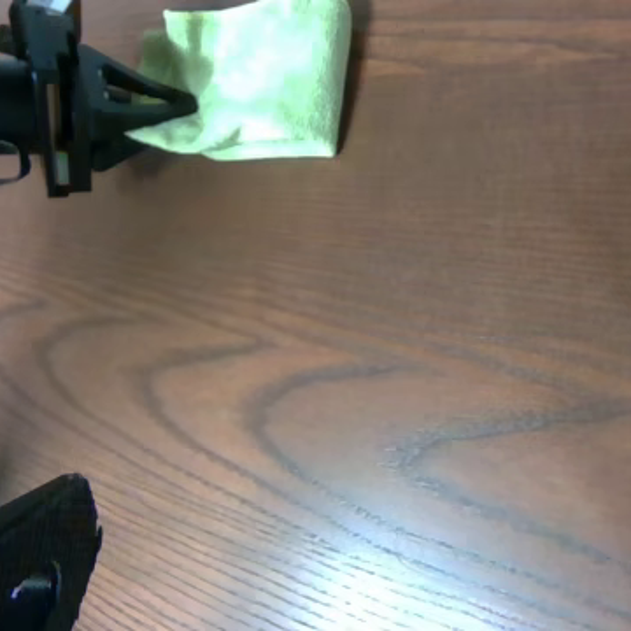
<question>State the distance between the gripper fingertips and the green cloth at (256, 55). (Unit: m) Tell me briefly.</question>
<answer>My estimate: 0.339 m.</answer>
